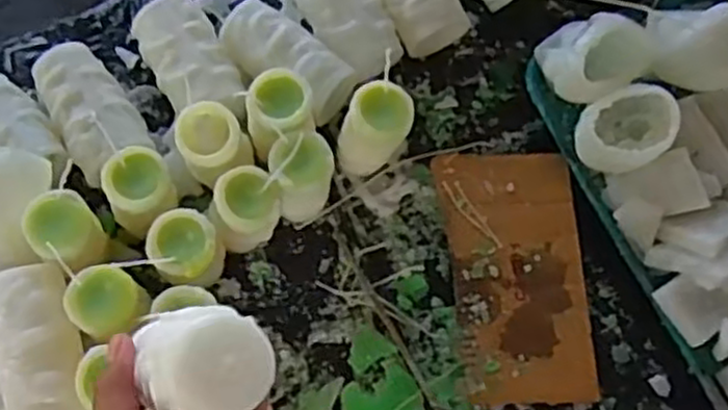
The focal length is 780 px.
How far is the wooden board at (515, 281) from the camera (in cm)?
66.9
